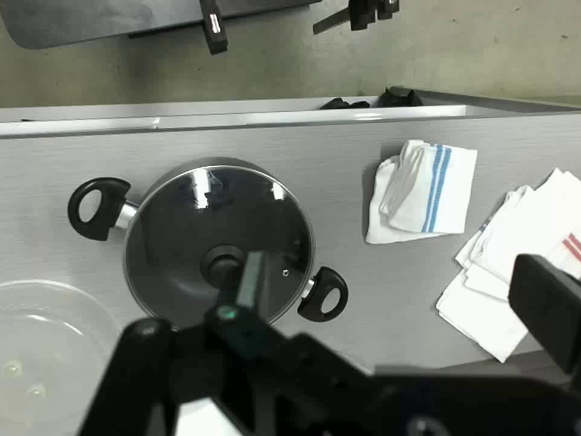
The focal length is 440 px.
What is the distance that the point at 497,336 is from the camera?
0.845 meters

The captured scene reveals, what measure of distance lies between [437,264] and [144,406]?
2.463ft

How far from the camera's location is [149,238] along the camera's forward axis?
0.572 meters

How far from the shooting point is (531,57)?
1711 millimetres

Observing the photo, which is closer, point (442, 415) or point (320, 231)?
point (442, 415)

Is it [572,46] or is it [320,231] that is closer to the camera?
[320,231]

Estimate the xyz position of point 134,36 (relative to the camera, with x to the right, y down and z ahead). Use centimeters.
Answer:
(-49.3, -57.5, 142.6)

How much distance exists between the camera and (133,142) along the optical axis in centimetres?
63.0

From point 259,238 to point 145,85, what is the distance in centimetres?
109.1

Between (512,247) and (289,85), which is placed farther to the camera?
(289,85)

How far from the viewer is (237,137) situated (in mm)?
652

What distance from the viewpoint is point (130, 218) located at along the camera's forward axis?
0.561 metres

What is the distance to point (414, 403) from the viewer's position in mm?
78

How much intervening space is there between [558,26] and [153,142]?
1.744 meters

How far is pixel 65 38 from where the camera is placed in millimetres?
483

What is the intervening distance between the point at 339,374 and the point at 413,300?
2.442 feet

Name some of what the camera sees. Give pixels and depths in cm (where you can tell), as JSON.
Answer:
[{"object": "gray counter", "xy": [344, 181], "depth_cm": 70.0}, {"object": "blue-striped cloth", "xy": [426, 191], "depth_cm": 70.0}, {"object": "glass lid", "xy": [220, 240]}]

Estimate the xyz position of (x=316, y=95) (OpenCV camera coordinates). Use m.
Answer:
(0.096, -0.445, 1.609)
